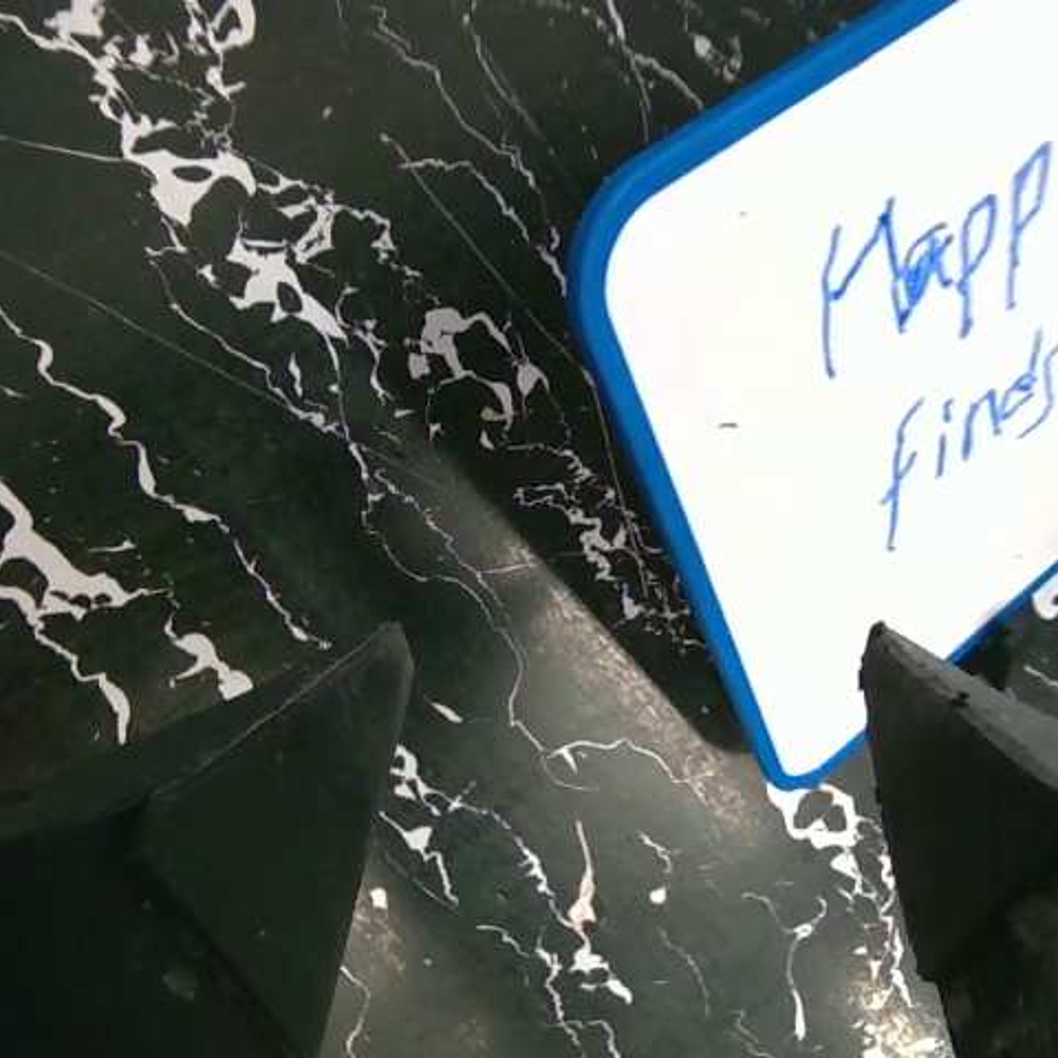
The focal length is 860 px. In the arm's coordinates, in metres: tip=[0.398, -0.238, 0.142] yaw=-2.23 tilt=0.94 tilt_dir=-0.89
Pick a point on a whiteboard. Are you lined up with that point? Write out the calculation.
Whiteboard: at (911, 309)
Where the gripper would land if it went straight down: (509, 612)
Error right in the image ≈ 0.070 m
Error up in the image ≈ 0.072 m
Image right, in the arm's axes = (cos(yaw), sin(yaw)) = (cos(-2.23), sin(-2.23)) = (-0.612, -0.790)
Image up, in the arm's axes = (-sin(yaw), cos(yaw)) = (0.790, -0.612)
Move = error right × image right + error up × image up = 0.070 × (-0.612, -0.790) + 0.072 × (0.790, -0.612) = (0.014, -0.099) m
Goal = tip + move = (0.398, -0.238) + (0.014, -0.099) = (0.412, -0.337) m
Distance to move = √(0.014² + (-0.099)²) = 0.100 m
Lined up (within 0.02 m)? 0.100 ≥ 0.02, so no
